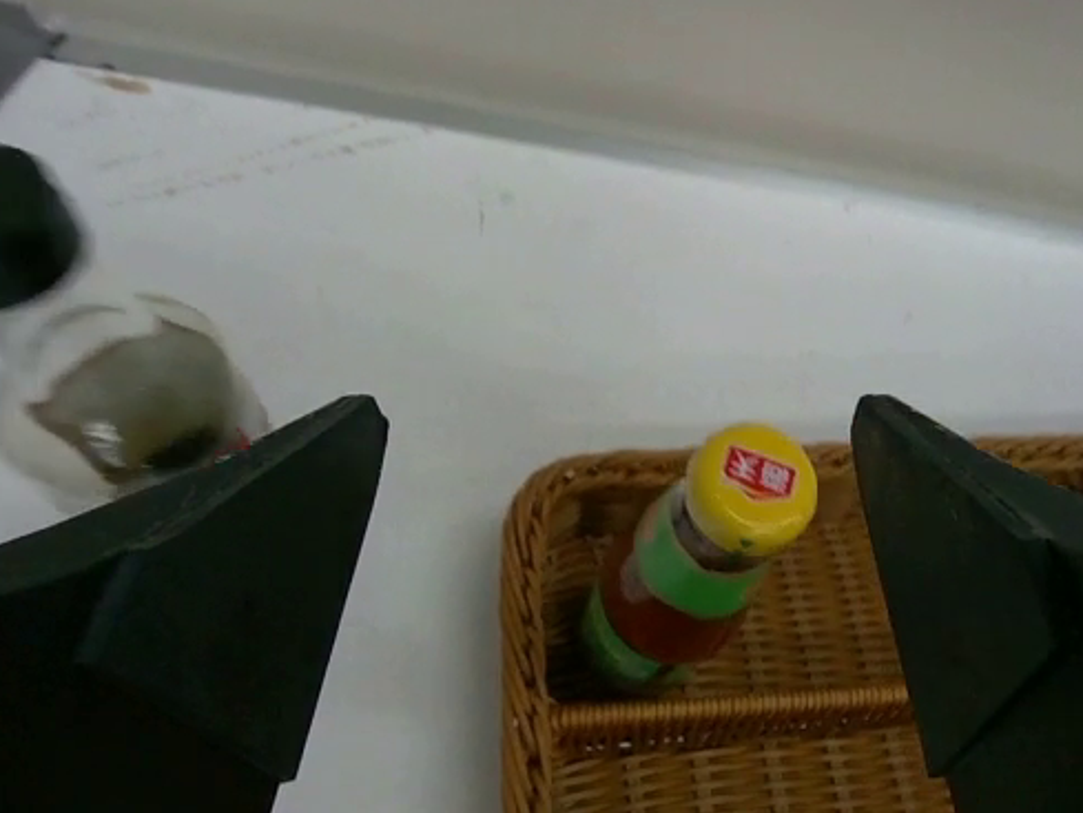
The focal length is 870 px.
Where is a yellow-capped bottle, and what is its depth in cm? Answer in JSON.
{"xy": [681, 579], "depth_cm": 25.0}
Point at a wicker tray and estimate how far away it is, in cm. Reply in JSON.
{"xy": [787, 741], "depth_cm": 36.3}
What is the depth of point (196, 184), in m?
0.492
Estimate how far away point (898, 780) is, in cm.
36.1
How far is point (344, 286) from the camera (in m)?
0.466
